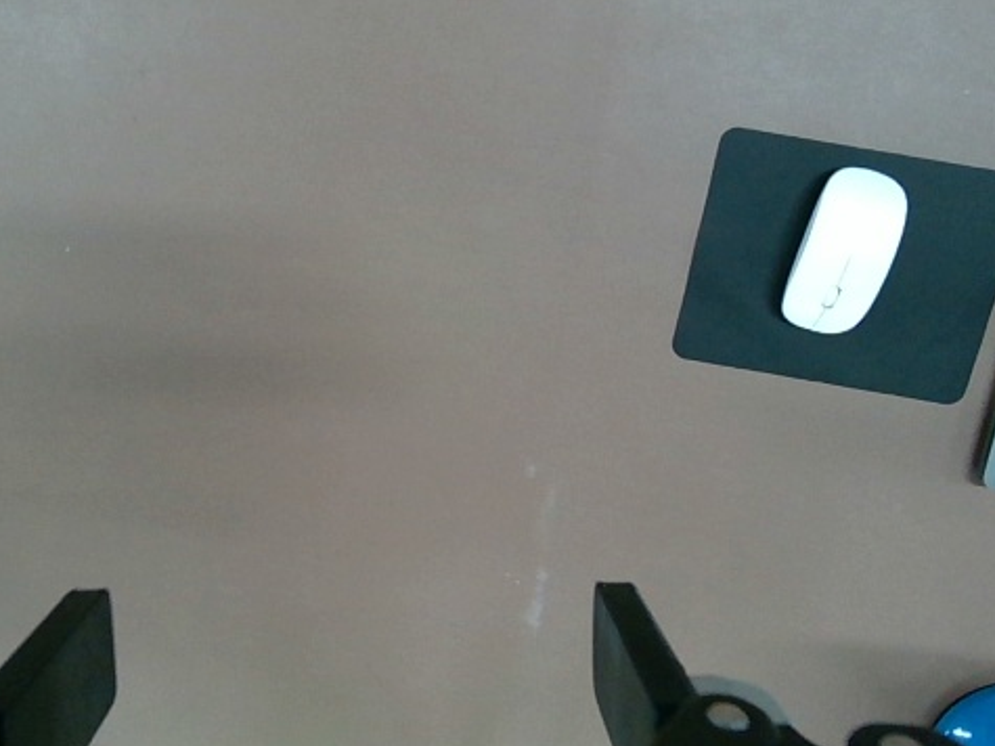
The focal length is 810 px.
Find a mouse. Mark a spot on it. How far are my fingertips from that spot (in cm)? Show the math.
Where the fingertips would meet: at (357, 601), depth ≈ 16.4 cm
Mouse: at (845, 248), depth ≈ 52.5 cm
Forward = object depth − fingertip depth = 52.5 − 16.4 = 36.1 cm
Right of the fingertips ≈ 29.4 cm
Down from the fingertips ≈ -9.2 cm
Total distance = √(forward² + right² + down²) = √(36.1² + 29.4² + (-9.2)²) = 47.5 cm
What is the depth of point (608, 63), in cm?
53.6
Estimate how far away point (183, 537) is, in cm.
63.3
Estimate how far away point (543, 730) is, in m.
0.647
